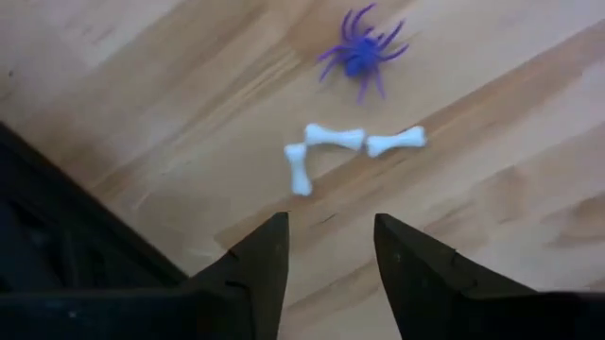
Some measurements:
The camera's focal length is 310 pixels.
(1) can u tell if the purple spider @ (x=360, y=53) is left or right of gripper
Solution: right
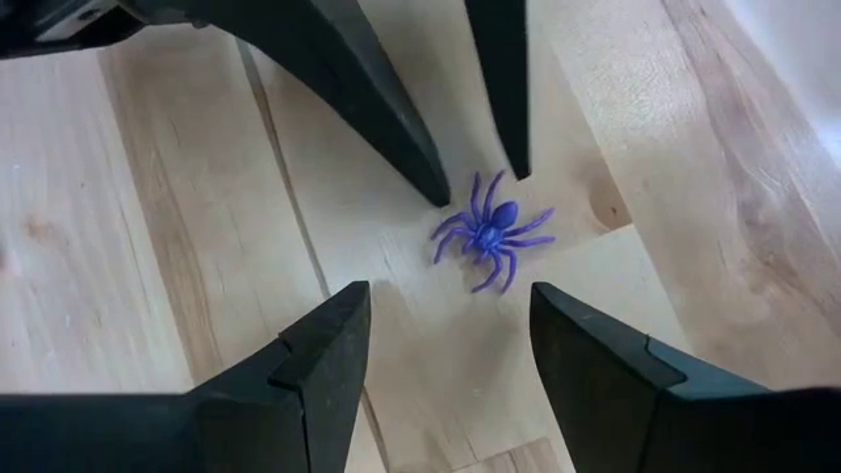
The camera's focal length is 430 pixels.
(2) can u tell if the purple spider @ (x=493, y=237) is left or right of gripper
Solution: right
